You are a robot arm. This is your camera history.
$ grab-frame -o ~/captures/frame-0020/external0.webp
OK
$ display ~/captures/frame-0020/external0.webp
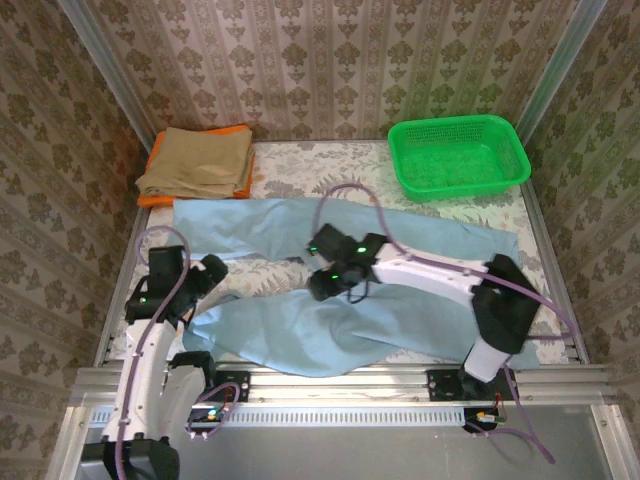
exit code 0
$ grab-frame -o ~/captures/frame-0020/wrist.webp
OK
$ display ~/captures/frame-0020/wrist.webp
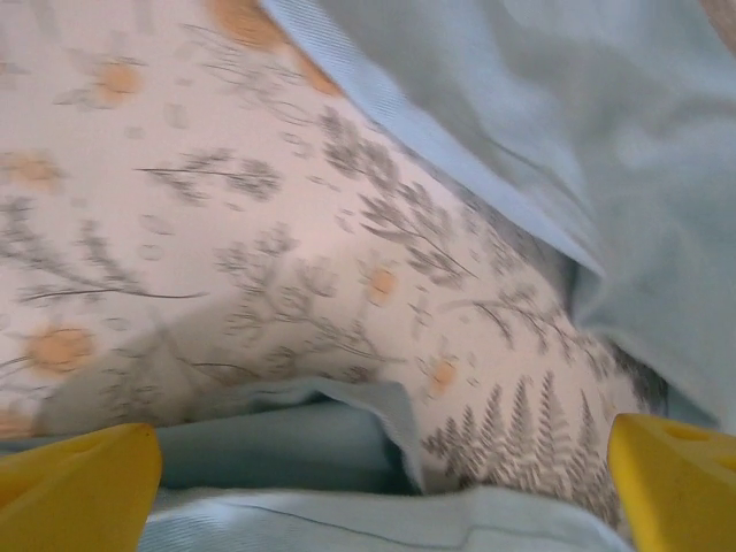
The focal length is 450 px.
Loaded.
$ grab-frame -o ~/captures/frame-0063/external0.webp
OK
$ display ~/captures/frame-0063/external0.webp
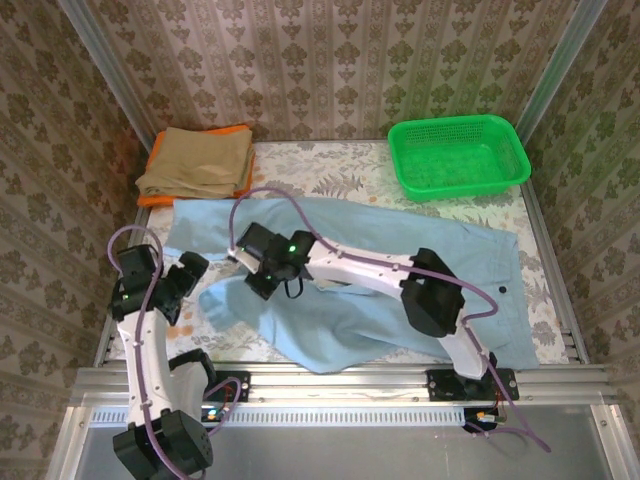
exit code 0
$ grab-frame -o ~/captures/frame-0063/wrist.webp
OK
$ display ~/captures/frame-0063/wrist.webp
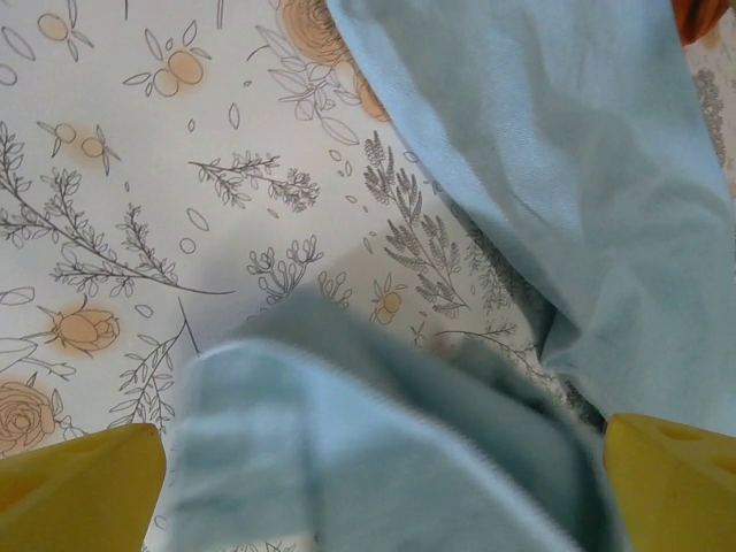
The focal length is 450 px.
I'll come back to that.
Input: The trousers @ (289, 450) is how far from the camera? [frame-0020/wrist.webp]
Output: 181mm.
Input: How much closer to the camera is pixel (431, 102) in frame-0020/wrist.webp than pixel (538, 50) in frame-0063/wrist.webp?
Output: 36mm.
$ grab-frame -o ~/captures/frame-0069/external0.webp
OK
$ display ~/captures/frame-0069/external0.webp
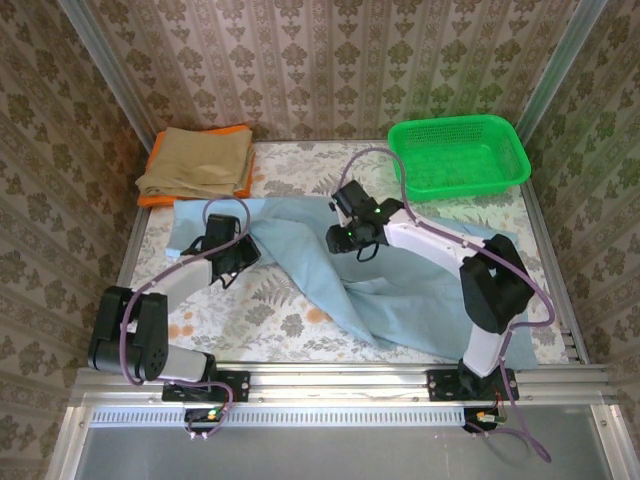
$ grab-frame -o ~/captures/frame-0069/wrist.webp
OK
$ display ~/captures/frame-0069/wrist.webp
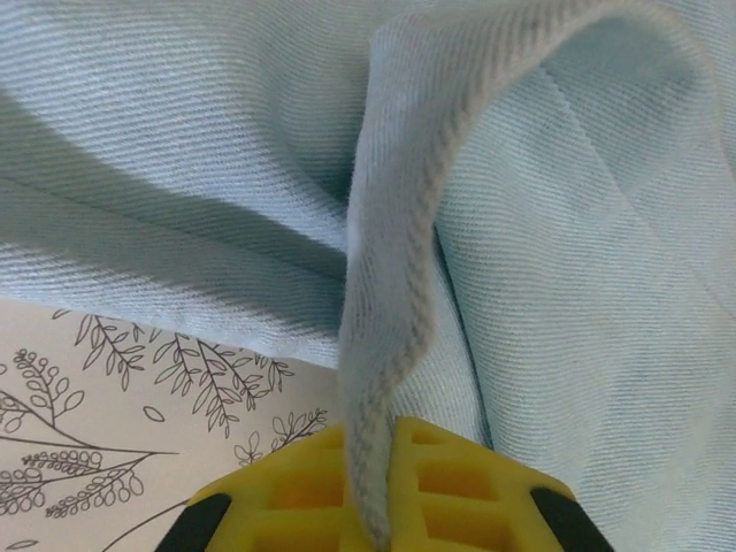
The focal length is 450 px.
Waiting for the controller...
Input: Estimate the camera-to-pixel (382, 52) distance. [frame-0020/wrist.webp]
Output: 217mm.
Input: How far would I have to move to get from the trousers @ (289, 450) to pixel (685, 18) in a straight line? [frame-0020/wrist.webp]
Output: 372mm.
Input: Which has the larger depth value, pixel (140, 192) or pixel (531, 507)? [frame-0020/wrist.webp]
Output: Pixel (531, 507).
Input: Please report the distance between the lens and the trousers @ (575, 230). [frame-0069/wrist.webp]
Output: 123mm.
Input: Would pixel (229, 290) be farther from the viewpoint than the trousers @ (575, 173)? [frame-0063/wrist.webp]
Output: No.
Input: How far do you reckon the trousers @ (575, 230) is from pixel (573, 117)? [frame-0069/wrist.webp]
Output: 30mm.
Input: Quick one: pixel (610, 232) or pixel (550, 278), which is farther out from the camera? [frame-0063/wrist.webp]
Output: Pixel (610, 232).
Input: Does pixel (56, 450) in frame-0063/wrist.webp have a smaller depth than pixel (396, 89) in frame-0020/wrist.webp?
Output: Yes.
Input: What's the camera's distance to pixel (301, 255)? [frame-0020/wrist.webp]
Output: 202mm.
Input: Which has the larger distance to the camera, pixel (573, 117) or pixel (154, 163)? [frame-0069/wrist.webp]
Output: Pixel (573, 117).
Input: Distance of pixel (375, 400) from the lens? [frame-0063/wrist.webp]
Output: 176mm.
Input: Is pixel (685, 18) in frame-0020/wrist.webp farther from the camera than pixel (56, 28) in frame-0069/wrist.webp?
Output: Yes.
